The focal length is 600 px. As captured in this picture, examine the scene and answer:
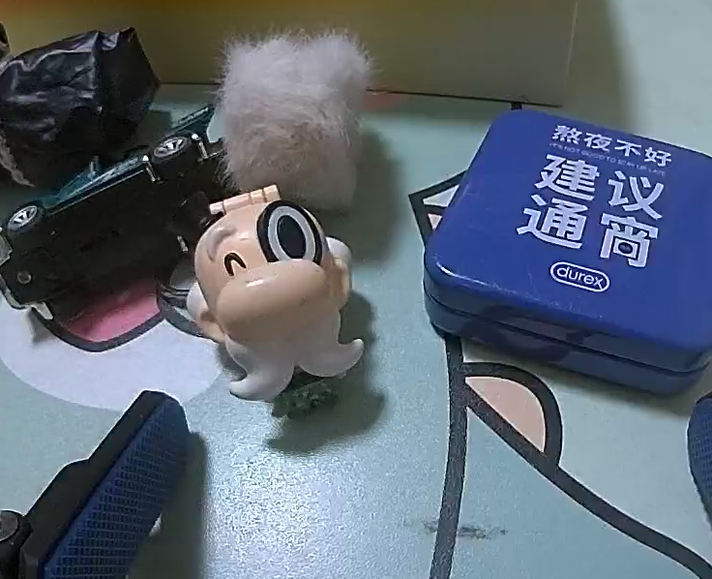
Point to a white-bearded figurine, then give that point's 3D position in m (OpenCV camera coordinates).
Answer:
(276, 286), at (-0.015, 0.000, 0.110)

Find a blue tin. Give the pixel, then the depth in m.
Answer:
(585, 247), 0.118 m

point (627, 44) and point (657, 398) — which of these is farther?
point (627, 44)

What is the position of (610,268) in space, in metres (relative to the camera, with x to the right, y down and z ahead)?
(0.052, -0.004, 0.114)

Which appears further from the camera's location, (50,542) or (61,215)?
(61,215)

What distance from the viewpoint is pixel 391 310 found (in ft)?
0.476

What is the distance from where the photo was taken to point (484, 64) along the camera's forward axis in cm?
17.4

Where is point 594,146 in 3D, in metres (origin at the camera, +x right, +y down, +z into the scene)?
(0.059, -0.035, 0.137)

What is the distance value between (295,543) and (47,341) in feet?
0.300

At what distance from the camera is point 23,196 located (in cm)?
19.6

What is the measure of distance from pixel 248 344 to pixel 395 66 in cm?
11.0

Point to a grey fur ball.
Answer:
(295, 121)

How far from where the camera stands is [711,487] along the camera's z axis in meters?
0.095

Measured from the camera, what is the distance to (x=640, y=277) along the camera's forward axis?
4.41 inches

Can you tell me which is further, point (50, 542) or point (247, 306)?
point (247, 306)

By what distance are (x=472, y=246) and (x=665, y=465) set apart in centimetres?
6.3

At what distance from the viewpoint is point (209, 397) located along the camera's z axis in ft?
0.444

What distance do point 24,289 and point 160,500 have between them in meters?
0.075

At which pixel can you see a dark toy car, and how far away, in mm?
(102, 208), 142 mm

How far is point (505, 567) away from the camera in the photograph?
102mm

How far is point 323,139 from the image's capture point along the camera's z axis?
136 mm
